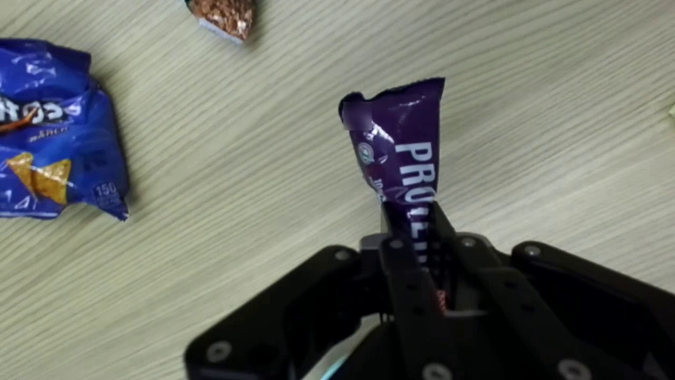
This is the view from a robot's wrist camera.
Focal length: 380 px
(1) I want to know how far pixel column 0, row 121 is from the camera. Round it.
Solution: 26 cm.
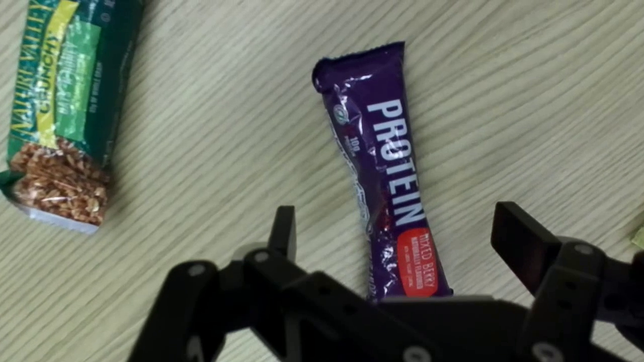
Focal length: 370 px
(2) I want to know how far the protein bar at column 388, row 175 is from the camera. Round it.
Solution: 16 cm.
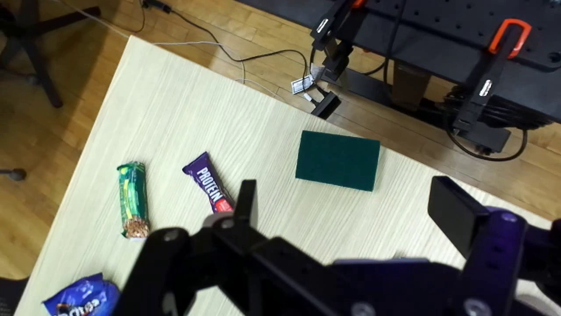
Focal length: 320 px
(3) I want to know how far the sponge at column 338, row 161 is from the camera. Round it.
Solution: 44 cm.
